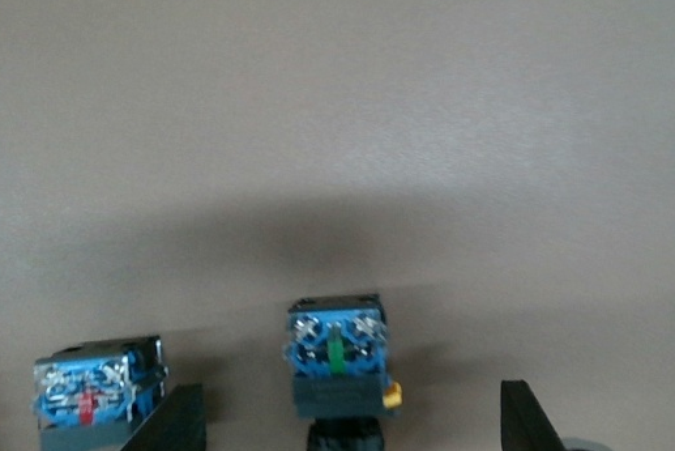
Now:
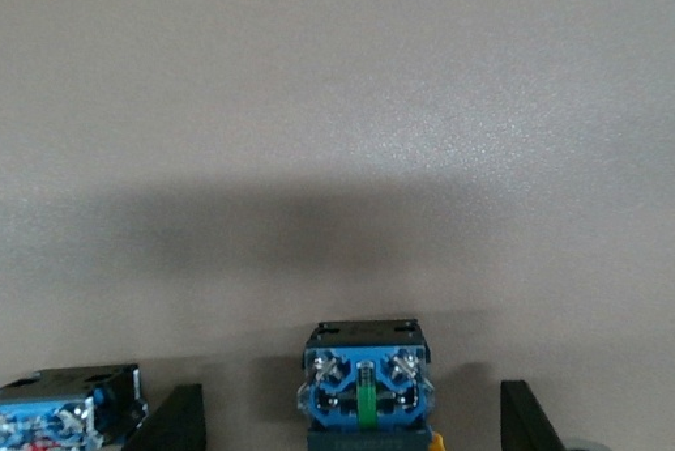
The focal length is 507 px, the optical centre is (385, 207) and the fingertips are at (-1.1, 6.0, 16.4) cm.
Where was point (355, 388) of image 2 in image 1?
[326, 343]
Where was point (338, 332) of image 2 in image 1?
[314, 303]
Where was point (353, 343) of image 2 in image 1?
[324, 308]
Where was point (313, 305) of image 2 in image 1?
[298, 283]
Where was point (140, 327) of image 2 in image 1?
[161, 304]
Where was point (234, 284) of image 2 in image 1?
[233, 270]
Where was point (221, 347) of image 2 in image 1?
[224, 317]
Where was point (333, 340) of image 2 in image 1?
[309, 308]
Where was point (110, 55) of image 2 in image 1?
[130, 91]
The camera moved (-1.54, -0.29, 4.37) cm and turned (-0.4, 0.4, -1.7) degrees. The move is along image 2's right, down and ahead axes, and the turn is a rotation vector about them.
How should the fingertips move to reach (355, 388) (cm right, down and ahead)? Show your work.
In image 1: (326, 343)
Lens distortion: small
With the camera's turn undone = (326, 343) rotated by (0.4, -0.4, 1.7) degrees = (319, 337)
Shift in y = 337 - 388 = -51 px
Pixels from centre = 337 - 207 = 130 px
Depth = (focal length * move down - pixels from centre * move ahead) / shift = (507 * (-0.29) - 130 * 4.37) / (-51) = (-147.03 - 568.1) / (-51) = -715.13 / (-51) = 14.0 cm
Right of the camera = (x - centre x) * depth / focal length = (355 - 385) * 14.0 / 507 = -0.8 cm
Down from the camera = (y - centre y) * depth / focal length = (388 - 207) * 14.0 / 507 = 5.0 cm
From the fingertips = (right, down, depth) - fingertips = (-0.8, 5.0, 14.0) - (-1.1, 6.0, 16.4) = (0.3, -1.0, -2.4) cm
If I closed now, would that point be between the fingertips? maybe
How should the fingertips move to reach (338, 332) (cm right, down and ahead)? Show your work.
In image 1: (314, 303)
Lens distortion: small
With the camera's turn undone = (314, 303) rotated by (0.4, -0.4, 1.7) degrees = (308, 297)
Shift in y = 297 - 332 = -35 px
Pixels from centre = 297 - 207 = 90 px
Depth = (focal length * move down - pixels from centre * move ahead) / shift = (507 * (-0.29) - 90 * 4.37) / (-35) = (-147.03 - 393.3) / (-35) = -540.33 / (-35) = 15.4 cm
Right of the camera = (x - centre x) * depth / focal length = (338 - 385) * 15.4 / 507 = -1.4 cm
Down from the camera = (y - centre y) * depth / focal length = (332 - 207) * 15.4 / 507 = 3.8 cm
From the fingertips = (right, down, depth) - fingertips = (-1.4, 3.8, 15.4) - (-1.1, 6.0, 16.4) = (-0.3, -2.2, -1.0) cm
If I closed now, would that point be between the fingertips? no
